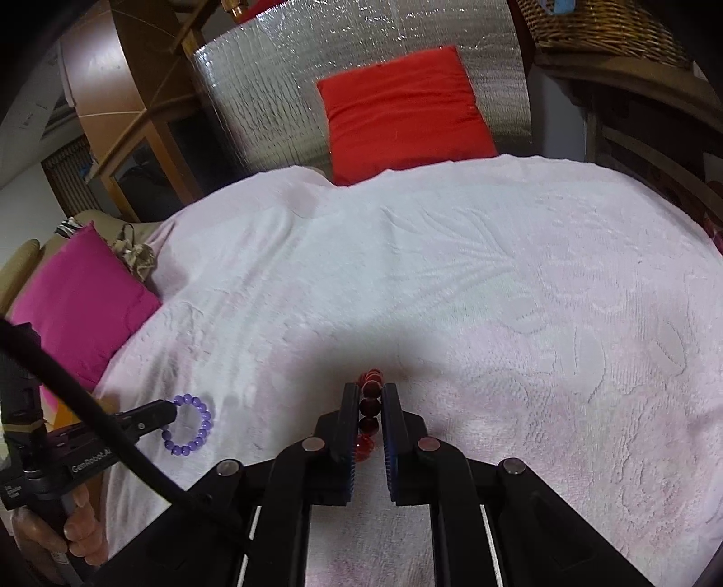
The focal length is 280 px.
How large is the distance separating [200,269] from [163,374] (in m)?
0.28

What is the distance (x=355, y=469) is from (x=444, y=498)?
109mm

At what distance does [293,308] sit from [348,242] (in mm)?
115

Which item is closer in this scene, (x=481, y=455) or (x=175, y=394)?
(x=481, y=455)

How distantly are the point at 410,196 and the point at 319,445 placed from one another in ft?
1.25

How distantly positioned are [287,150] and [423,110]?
1.616 feet

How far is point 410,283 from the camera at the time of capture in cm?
24.1

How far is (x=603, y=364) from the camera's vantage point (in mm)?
137

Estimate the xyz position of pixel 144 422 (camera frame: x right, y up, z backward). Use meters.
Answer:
(-0.166, -0.078, -0.148)

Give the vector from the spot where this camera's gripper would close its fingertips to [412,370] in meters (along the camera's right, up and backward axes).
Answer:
(0.030, 0.002, -0.054)

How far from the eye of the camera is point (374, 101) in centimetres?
53.8

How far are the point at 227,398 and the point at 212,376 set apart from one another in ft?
0.14

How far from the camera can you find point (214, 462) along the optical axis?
0.597ft

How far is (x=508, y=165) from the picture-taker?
0.38 meters

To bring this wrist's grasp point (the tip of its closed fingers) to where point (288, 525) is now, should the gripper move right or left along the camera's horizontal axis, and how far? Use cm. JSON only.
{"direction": "left", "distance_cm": 1.8}

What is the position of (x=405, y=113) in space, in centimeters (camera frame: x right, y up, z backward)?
(9.1, 47.7, -51.4)

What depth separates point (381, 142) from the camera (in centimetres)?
54.1

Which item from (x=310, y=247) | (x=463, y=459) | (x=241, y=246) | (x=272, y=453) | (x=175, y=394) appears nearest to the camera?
(x=463, y=459)

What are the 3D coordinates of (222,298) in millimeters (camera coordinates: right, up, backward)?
(-194, 27, -341)

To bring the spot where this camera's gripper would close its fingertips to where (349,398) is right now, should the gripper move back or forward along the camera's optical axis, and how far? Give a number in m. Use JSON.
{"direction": "back", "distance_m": 0.020}

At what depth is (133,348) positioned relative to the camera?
360 millimetres

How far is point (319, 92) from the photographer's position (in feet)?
2.02

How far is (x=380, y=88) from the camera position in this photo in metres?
0.53

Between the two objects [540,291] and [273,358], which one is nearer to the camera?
[540,291]

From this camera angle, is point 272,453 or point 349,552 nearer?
point 349,552

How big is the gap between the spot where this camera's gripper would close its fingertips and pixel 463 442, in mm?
67

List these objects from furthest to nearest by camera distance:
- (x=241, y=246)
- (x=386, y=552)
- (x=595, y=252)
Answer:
(x=241, y=246), (x=595, y=252), (x=386, y=552)
